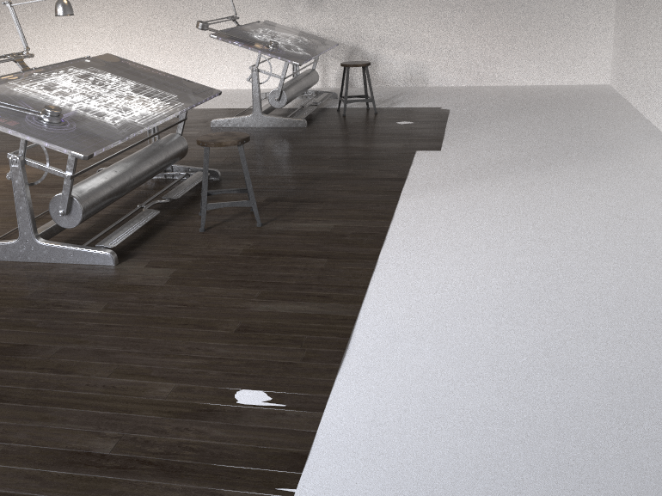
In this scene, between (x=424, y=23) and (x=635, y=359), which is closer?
(x=635, y=359)

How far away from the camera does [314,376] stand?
2.82 metres

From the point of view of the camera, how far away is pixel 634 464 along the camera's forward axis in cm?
228

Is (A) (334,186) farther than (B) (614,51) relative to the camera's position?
No

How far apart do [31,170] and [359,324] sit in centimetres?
390

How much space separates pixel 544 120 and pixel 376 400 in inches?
206

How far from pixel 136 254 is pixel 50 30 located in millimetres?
7410

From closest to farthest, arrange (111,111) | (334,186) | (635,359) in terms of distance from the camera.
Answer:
1. (635,359)
2. (111,111)
3. (334,186)

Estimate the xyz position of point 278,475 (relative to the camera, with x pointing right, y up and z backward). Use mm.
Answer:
(-155, -672, -2271)

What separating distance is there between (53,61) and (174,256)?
24.6 ft

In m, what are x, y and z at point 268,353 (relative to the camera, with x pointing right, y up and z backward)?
(-0.24, -0.41, -2.99)

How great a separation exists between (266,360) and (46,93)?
7.66 ft

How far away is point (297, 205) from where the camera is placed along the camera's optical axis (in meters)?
4.86

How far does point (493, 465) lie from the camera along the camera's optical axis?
2.29 metres

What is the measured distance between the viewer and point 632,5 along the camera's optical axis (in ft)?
26.0

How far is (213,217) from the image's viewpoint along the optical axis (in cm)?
470

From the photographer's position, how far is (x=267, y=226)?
4.49 m

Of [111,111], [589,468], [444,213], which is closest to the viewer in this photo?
[589,468]

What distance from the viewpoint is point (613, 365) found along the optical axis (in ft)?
9.28

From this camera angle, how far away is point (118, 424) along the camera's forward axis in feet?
8.36

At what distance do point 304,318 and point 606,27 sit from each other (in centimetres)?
722

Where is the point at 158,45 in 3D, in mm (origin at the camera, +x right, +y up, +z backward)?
(-2309, 2705, -10045)
